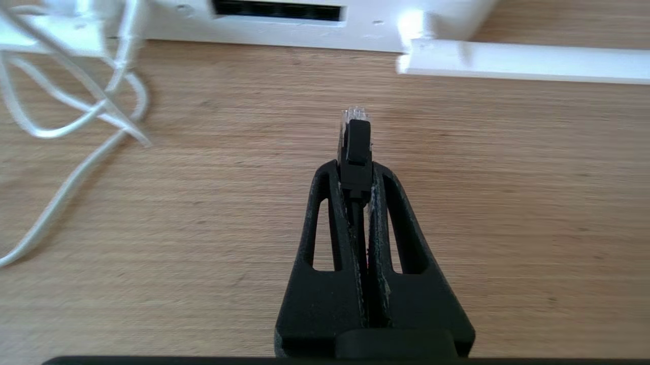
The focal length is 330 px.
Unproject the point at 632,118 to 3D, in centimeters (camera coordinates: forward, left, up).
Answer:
(16.8, -15.8, 3.4)

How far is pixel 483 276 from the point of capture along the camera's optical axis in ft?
0.47

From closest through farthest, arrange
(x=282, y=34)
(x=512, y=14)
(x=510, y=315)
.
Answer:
(x=510, y=315) → (x=282, y=34) → (x=512, y=14)

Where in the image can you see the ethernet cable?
(355, 146)

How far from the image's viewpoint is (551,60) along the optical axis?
146 mm

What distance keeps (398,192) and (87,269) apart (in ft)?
0.43

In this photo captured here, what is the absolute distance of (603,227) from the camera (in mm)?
151

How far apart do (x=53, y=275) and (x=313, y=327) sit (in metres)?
0.13

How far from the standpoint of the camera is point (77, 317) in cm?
13.1

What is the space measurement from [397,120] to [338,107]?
2.9 centimetres

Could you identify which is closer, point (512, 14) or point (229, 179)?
point (229, 179)

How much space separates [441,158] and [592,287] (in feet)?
0.28

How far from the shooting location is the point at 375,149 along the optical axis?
0.514 feet

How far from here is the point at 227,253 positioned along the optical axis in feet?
0.46

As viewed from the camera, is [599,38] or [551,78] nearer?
[551,78]

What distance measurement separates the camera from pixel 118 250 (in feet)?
0.45

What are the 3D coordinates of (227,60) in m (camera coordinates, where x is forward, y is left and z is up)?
(0.167, 0.050, 0.063)

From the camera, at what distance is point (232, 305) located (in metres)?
0.13
